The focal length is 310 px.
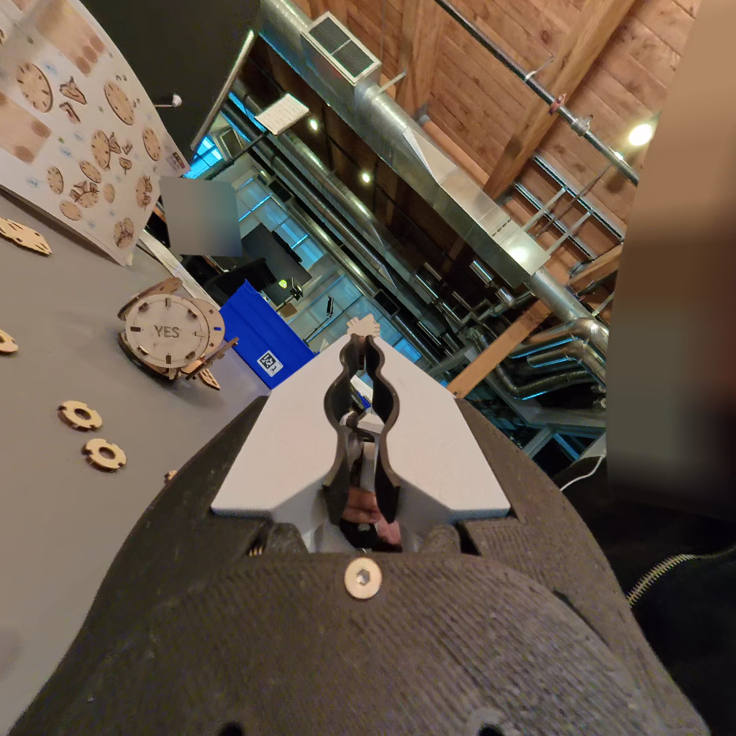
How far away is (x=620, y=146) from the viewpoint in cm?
222.8

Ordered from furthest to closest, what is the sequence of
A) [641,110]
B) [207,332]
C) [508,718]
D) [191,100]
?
[641,110] > [191,100] > [207,332] > [508,718]

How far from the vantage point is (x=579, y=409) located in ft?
12.00

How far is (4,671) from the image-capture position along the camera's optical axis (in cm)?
7.1

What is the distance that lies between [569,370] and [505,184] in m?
2.06

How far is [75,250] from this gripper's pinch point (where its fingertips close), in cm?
33.3

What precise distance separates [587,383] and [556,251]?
152.9 centimetres

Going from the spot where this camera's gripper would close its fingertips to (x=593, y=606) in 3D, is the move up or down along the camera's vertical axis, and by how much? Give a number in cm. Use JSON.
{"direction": "down", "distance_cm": 5.3}

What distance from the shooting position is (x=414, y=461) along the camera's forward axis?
75 millimetres

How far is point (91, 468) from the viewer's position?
13.1 cm

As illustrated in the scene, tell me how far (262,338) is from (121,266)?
0.22 m

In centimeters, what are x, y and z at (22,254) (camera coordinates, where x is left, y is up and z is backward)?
(24.0, 7.9, -21.5)

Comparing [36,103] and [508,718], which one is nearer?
[508,718]

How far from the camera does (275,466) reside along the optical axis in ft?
0.24

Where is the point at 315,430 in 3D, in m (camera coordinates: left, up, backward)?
(0.014, -0.017, -0.083)

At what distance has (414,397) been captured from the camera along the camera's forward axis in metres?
0.10

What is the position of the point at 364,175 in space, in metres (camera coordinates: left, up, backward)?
(0.053, 2.780, -4.465)

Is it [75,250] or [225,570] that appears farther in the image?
[75,250]

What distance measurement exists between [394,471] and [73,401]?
16.4 cm

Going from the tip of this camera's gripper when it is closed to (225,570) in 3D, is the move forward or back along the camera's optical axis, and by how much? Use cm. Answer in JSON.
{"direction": "back", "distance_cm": 10.2}

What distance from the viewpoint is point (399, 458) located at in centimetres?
7.6

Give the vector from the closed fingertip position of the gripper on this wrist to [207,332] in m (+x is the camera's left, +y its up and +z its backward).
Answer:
(0.119, 0.012, -0.076)

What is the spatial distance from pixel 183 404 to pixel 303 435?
0.672 ft

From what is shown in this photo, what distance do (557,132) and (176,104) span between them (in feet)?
10.40

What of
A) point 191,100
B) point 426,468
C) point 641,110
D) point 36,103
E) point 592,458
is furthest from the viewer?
point 641,110

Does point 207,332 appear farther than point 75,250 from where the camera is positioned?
No

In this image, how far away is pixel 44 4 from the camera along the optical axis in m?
0.24
